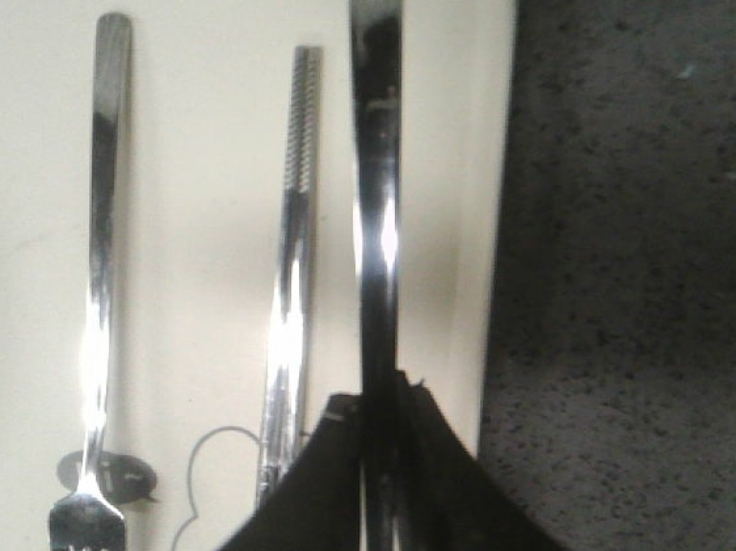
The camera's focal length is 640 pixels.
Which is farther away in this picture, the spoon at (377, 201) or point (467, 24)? point (467, 24)
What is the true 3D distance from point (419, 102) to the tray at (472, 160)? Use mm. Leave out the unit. 22
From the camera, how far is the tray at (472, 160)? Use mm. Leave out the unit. 181
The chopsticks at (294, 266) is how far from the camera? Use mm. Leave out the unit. 192
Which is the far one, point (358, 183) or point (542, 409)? point (542, 409)
